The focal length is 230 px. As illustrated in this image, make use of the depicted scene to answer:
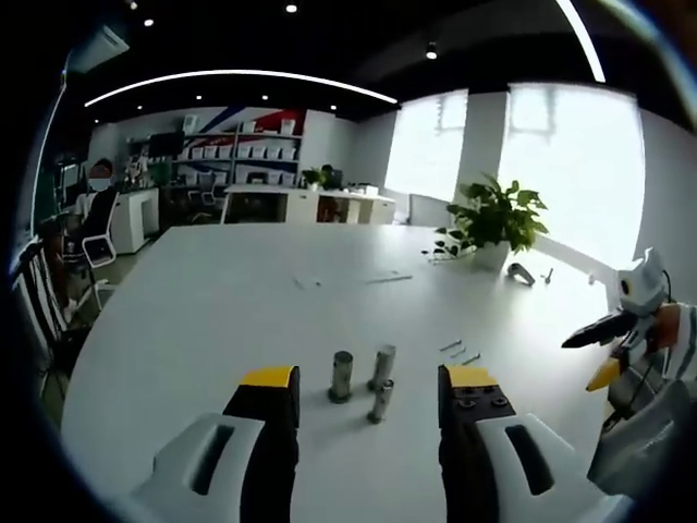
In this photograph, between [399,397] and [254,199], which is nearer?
[399,397]

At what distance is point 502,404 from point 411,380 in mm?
233

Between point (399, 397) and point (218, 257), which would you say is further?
point (218, 257)

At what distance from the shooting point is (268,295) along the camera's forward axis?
404mm

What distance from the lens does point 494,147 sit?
2.157 m

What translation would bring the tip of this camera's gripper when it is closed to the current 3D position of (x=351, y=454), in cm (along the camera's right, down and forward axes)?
(-1.6, 12.0, 4.8)

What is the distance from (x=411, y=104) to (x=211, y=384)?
182.62 inches

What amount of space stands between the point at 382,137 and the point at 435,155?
1.580m

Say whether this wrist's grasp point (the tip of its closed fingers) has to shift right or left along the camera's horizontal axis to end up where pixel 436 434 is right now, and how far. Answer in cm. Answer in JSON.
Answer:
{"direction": "right", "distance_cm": 7.4}

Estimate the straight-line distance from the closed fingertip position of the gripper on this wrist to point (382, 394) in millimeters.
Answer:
92

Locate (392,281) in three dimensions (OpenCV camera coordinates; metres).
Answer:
(0.068, 0.037, 0.559)

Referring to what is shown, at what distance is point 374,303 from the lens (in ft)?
1.462

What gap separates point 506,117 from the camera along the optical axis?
192.7 centimetres

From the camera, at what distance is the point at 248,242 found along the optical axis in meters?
0.659

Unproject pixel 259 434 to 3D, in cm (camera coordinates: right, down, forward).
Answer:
(-3.3, 5.2, 5.2)

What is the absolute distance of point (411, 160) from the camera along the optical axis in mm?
3629

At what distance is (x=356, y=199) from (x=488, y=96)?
2559mm

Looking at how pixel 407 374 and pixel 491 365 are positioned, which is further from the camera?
pixel 491 365

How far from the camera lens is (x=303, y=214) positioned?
2.781m

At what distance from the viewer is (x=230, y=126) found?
4.059 metres

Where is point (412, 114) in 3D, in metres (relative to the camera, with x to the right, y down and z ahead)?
(0.857, -2.739, 3.458)

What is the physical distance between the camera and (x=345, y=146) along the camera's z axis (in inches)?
201.57

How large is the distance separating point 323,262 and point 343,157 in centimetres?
532.2

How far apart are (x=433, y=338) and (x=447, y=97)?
3.862 meters

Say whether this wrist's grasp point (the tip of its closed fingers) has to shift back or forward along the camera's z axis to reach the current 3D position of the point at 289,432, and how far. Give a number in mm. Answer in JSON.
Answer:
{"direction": "back", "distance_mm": 56}

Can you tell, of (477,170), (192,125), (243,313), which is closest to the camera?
(243,313)

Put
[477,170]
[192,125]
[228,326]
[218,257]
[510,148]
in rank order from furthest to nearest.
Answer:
[192,125]
[477,170]
[510,148]
[218,257]
[228,326]
